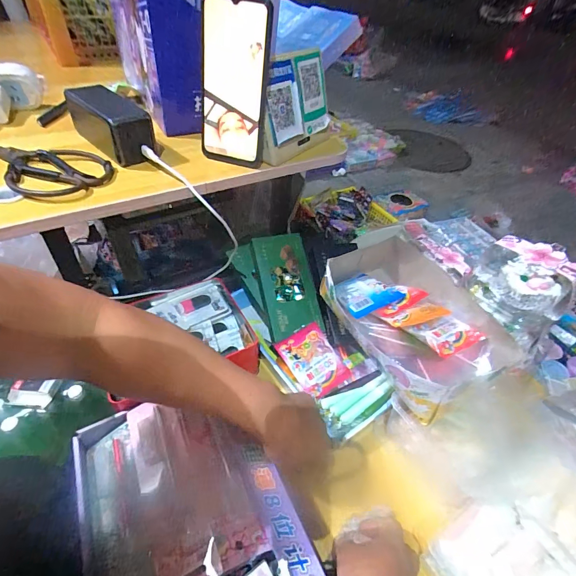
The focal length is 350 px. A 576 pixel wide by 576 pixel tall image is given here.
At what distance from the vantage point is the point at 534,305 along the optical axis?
18.84 inches

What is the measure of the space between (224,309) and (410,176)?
1.936 meters

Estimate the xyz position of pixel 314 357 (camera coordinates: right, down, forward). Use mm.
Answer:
(40, 103, 520)

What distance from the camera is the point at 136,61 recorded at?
0.475 meters

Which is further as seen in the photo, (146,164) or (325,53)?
(325,53)

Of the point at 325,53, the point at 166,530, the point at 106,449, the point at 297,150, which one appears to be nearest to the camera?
the point at 166,530

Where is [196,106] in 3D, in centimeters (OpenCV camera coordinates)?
(-12.1, -24.0, 46.0)

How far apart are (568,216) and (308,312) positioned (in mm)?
2211

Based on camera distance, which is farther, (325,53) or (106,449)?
(325,53)

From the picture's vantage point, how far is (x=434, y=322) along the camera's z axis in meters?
0.449

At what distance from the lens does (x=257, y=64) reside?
379 mm

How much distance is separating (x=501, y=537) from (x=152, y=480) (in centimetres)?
36.7

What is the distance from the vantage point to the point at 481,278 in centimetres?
54.3

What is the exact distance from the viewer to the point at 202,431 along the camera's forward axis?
15.59 inches

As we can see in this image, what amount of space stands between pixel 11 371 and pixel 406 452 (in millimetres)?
435

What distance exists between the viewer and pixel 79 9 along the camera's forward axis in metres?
0.611

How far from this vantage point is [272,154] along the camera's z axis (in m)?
0.431

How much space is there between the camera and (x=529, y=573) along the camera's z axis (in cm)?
33.8

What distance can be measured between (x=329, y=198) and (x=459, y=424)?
134.1 centimetres

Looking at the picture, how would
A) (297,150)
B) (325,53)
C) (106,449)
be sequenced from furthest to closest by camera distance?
(325,53)
(297,150)
(106,449)

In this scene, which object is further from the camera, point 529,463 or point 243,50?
point 529,463

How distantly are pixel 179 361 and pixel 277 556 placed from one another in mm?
206

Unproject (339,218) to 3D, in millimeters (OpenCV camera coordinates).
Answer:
(235, -318, 1597)
